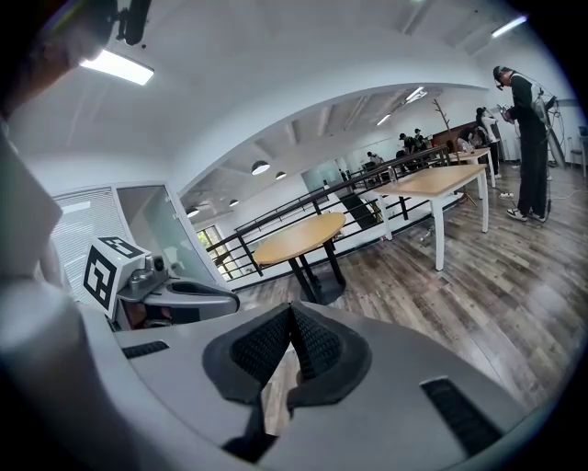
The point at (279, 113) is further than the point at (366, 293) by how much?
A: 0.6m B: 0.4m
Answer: B
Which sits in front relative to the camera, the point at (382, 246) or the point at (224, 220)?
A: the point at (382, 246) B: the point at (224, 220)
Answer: A
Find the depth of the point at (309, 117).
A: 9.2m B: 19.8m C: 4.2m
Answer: C
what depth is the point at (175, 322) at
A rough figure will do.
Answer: 0.1m
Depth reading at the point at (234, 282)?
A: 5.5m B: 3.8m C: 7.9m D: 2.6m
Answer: D
